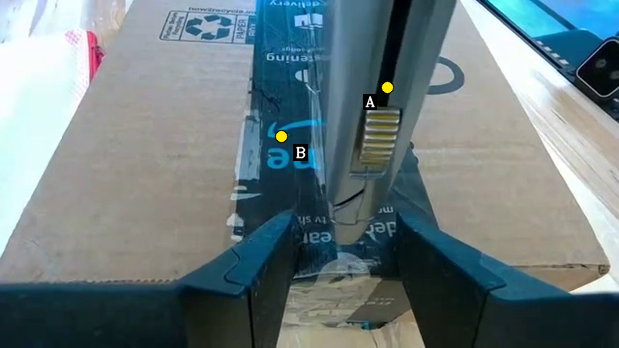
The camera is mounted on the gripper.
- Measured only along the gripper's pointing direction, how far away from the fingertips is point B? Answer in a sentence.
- The approach-axis offset between the TCP and point B is 0.032 meters.
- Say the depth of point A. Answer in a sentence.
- From the lens, point A is about 0.064 meters away.
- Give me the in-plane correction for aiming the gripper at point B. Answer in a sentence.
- The in-plane displacement between the gripper axis and point B amounts to 0.023 meters to the left and 0.027 meters up.
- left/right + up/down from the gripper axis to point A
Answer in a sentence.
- The sideways and vertical offset from the gripper's axis to point A is 0.006 meters to the right and 0.051 meters up.
